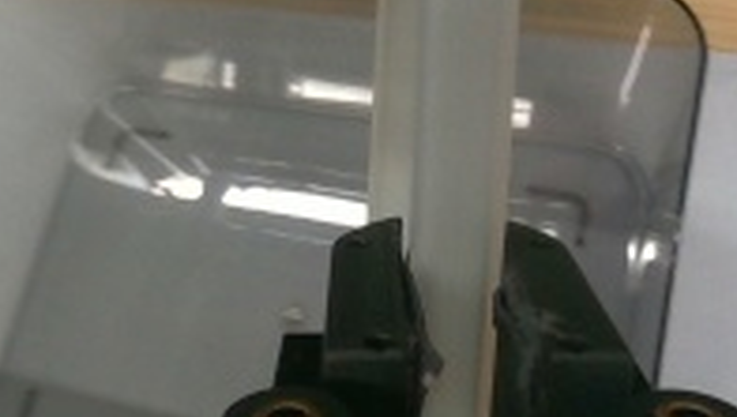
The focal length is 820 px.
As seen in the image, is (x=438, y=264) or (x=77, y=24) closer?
(x=438, y=264)

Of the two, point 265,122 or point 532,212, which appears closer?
point 532,212

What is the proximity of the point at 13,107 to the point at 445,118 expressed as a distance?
25.6 cm

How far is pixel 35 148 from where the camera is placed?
1.027ft

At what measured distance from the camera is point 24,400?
30.3 centimetres

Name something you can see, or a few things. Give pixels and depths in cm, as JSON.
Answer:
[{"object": "thin white slab", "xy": [460, 24], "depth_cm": 8.0}]

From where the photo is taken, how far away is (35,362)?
1.008 ft

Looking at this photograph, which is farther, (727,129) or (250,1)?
(250,1)

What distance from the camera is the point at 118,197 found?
0.325 m

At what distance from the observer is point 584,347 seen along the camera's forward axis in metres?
0.076

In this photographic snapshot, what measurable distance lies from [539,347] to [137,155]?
0.909ft

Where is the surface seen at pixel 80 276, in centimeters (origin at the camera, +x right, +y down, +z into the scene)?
(-11.2, 2.6, 31.6)

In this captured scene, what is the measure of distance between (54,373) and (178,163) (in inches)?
3.67

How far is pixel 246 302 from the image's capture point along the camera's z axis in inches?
11.74

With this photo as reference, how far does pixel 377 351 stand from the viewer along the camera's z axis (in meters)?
0.077

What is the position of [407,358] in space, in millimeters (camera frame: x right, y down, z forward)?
(4, 14, 77)

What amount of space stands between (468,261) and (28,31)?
0.840ft

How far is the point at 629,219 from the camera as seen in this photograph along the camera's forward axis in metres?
0.280
